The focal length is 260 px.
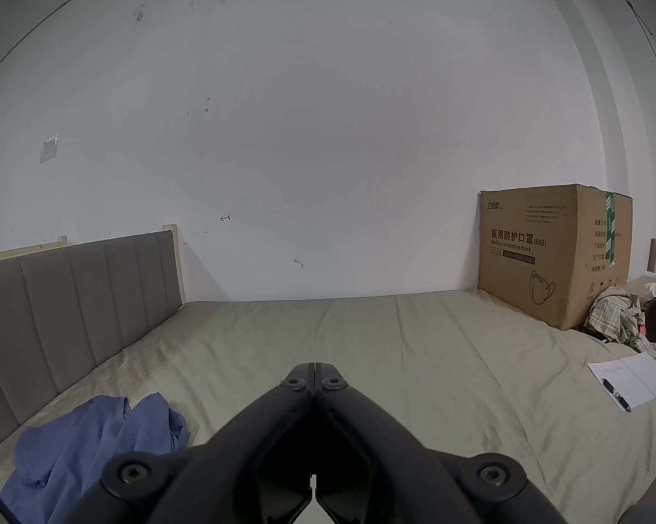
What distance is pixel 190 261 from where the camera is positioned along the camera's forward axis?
116.8 centimetres

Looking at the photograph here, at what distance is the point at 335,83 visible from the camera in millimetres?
1044

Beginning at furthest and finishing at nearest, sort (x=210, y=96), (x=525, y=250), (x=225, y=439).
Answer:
(x=210, y=96) > (x=525, y=250) > (x=225, y=439)

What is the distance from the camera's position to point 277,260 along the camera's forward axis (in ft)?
3.895

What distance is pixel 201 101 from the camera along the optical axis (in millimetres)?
1029

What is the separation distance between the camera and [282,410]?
2.92 inches

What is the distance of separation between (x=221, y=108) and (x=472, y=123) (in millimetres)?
1253

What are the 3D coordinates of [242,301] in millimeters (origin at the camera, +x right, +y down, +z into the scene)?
(-409, 192, 1215)

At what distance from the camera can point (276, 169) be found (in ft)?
3.661

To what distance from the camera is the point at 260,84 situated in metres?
1.031

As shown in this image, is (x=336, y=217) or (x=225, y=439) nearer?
(x=225, y=439)

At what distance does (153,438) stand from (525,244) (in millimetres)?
1282

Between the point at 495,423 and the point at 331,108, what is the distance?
1265 millimetres

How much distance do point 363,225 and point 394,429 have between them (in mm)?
1143

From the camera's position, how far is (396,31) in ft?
3.206

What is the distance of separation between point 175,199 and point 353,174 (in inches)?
33.91

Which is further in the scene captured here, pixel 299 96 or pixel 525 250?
pixel 299 96

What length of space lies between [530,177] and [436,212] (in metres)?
0.655

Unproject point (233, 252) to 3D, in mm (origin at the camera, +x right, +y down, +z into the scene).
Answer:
(-442, -44, 1172)

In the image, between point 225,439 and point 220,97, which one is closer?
point 225,439

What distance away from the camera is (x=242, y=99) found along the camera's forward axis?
1.042 metres

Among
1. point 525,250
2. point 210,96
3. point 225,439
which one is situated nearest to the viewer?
point 225,439

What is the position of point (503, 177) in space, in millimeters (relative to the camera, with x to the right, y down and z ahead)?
(931, -436, 1143)
